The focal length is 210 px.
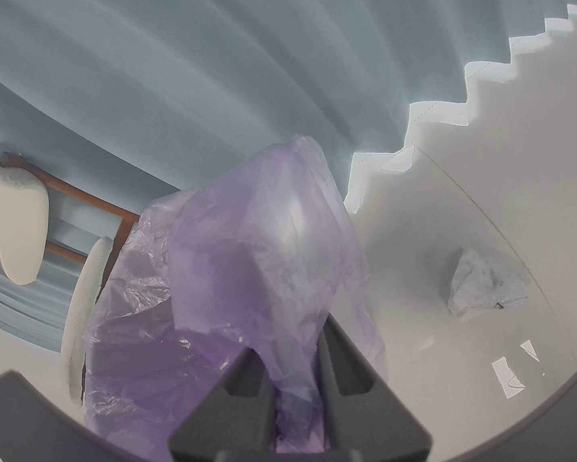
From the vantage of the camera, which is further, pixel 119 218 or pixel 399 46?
pixel 119 218

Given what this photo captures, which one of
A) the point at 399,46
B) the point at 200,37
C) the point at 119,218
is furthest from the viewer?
the point at 119,218

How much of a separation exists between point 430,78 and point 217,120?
1.493 feet

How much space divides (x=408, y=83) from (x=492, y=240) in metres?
0.38

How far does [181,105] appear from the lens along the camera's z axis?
1.068ft

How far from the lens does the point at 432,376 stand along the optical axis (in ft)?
0.85

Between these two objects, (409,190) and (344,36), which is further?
(409,190)

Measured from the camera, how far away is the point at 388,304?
0.36m

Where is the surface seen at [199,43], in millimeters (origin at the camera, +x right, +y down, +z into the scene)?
(-129, -255, 209)

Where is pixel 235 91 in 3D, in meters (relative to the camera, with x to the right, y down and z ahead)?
(-0.079, -0.197, 0.254)

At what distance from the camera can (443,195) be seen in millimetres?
344

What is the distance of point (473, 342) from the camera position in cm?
23.4

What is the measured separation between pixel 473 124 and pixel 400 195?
0.792 ft

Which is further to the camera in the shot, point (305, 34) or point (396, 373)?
point (396, 373)

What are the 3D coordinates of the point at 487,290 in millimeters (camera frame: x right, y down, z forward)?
(279, 92, 215)

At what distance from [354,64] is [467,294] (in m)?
0.38

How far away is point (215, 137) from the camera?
39.5cm

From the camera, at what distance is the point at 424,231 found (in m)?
0.35

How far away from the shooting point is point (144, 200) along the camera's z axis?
43.6 centimetres

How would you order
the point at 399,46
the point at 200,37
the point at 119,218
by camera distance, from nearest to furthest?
the point at 200,37 → the point at 399,46 → the point at 119,218

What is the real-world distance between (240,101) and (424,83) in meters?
0.41

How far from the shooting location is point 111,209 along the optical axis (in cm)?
39.5

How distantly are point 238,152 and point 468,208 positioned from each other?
19.07 inches
